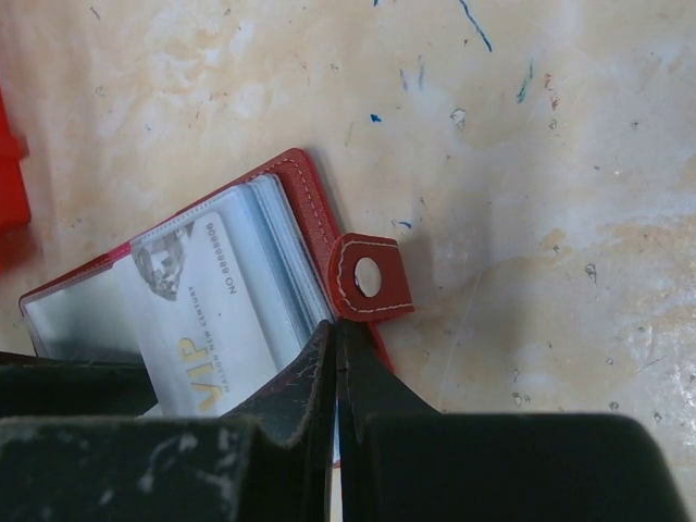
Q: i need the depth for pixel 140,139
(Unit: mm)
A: 186 millimeters
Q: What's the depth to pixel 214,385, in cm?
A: 16.3 centimeters
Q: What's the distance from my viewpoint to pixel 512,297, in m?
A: 0.134 meters
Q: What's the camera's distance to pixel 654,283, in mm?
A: 119 millimeters
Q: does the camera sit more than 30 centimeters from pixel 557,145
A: No
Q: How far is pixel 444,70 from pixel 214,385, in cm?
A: 12.6 centimeters
